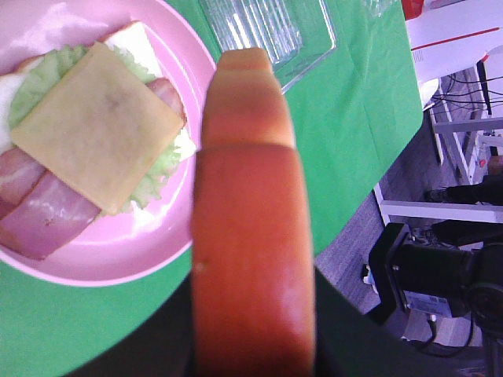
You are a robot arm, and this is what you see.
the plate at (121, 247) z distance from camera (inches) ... 11.0
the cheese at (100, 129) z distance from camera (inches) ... 9.8
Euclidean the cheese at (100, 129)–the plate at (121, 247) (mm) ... 88
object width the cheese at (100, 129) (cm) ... 7.7
